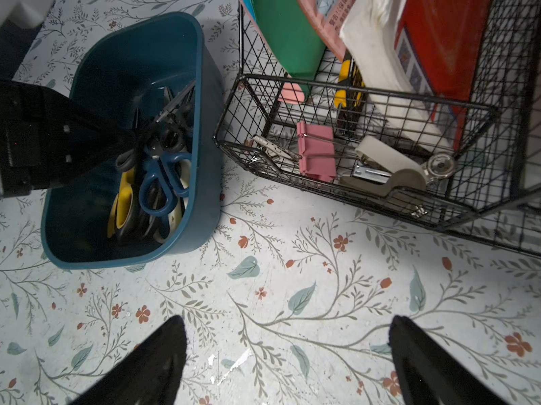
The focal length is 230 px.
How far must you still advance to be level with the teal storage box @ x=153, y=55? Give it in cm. Around 25cm to go.
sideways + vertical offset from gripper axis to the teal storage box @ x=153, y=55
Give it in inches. Aligning the claw with the teal storage box @ x=153, y=55 in gripper coordinates takes 7in to the left and 4in up.
